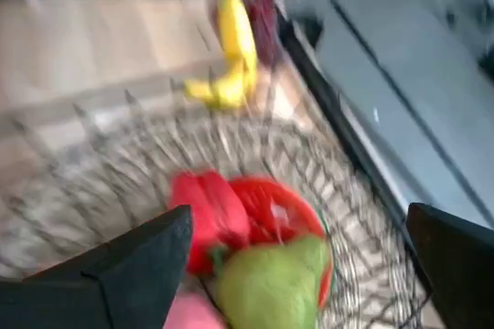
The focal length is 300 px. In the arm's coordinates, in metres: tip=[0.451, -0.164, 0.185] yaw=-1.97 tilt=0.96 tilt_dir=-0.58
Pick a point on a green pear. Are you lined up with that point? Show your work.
Green pear: pixel (272, 274)
Where the gripper would land if lowered vertically: (251, 278)
Offset right in the image ≈ 0.013 m
Offset up in the image ≈ 0.003 m
Image right, in the arm's axes = (cos(yaw), sin(yaw)) = (cos(-1.97), sin(-1.97)) = (-0.389, -0.921)
Image up, in the arm's axes = (-sin(yaw), cos(yaw)) = (0.921, -0.389)
Move = offset right * image right + offset up * image up = 0.013 * (-0.389, -0.921) + 0.003 * (0.921, -0.389) = (-0.002, -0.013) m
Goal = tip + move = (0.451, -0.164) + (-0.002, -0.013) = (0.449, -0.177) m
Length of the move = sqrt((-0.002)^2 + (-0.013)^2) = 0.013 m
Lined up (within 0.02 m)? 0.013 < 0.02, so yes
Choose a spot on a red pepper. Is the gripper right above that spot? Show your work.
Red pepper: pixel (202, 191)
Where the gripper would land if lowered vertically: (251, 278)
Offset right in the image ≈ -0.041 m
Offset up in the image ≈ 0.063 m
Image right, in the arm's axes = (cos(yaw), sin(yaw)) = (cos(-1.97), sin(-1.97)) = (-0.389, -0.921)
Image up, in the arm's axes = (-sin(yaw), cos(yaw)) = (0.921, -0.389)
Move = offset right * image right + offset up * image up = -0.041 * (-0.389, -0.921) + 0.063 * (0.921, -0.389) = (0.074, 0.013) m
Goal = tip + move = (0.451, -0.164) + (0.074, 0.013) = (0.525, -0.151) m
Length of the move = sqrt(0.074^2 + 0.013^2) = 0.075 m
Lined up (within 0.02 m)? 0.075 >= 0.02, so no
